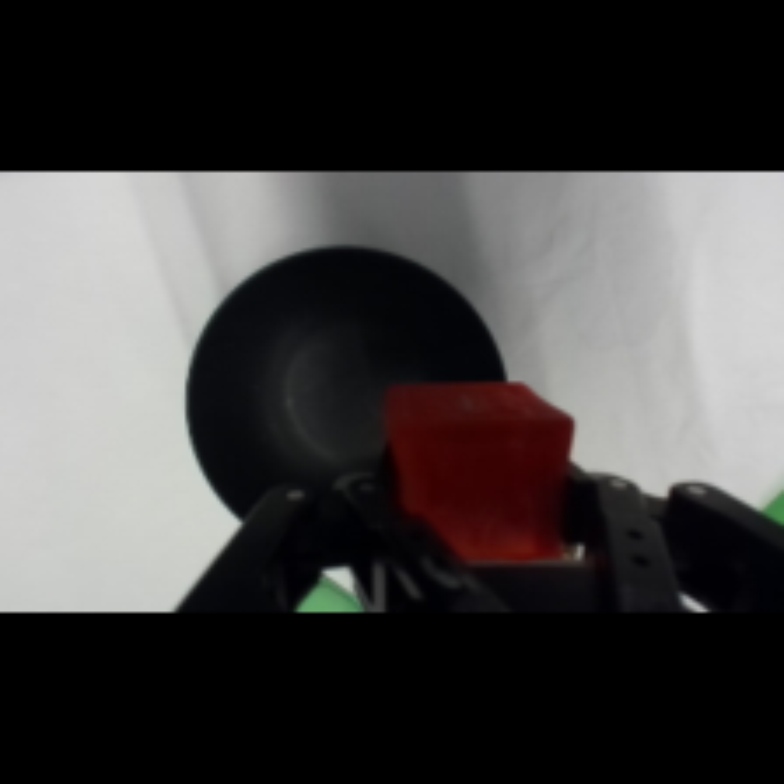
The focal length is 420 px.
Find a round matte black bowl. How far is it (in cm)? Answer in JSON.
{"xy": [288, 379], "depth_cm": 28.7}
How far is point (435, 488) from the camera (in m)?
0.129
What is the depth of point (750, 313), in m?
0.271
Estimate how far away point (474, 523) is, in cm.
13.1
